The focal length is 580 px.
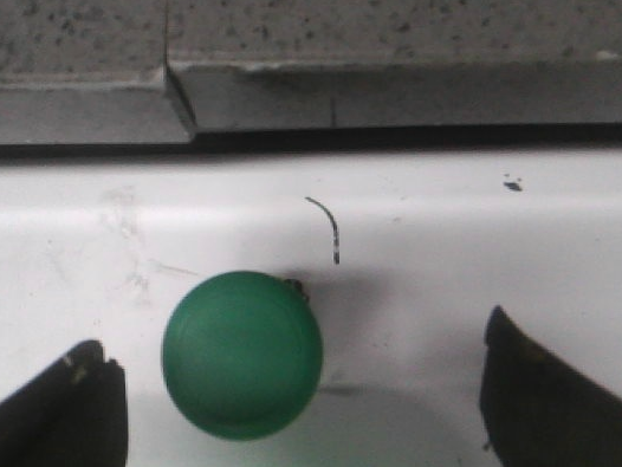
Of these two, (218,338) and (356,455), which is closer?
(218,338)

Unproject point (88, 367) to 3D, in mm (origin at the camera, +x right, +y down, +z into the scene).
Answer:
(-38, 23, 99)

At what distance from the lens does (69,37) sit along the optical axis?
128 mm

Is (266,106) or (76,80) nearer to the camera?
(76,80)

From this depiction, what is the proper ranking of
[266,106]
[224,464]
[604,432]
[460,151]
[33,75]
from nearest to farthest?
[604,432] → [33,75] → [266,106] → [224,464] → [460,151]

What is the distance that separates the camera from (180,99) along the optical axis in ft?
0.472

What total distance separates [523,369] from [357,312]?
0.384 feet

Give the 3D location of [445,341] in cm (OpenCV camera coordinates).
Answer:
(4.8, 3.9, 21.3)

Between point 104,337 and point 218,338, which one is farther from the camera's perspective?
point 104,337

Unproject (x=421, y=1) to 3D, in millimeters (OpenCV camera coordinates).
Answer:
(25, -53, 133)

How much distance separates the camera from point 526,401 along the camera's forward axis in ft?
0.321

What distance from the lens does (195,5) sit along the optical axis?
0.131 m

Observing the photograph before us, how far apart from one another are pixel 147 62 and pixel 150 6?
0.013 meters

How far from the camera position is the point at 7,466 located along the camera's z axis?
74 millimetres

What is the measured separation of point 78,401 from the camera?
95 millimetres

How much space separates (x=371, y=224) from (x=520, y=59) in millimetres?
98

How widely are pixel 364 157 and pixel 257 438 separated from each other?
0.122 meters

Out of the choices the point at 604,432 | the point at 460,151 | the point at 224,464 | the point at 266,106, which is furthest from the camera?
the point at 460,151

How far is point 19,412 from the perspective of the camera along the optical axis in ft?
0.276

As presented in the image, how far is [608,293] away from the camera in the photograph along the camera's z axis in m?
0.219

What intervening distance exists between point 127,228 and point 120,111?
8.4cm

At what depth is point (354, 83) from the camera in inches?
5.48

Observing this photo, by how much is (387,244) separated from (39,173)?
135 mm
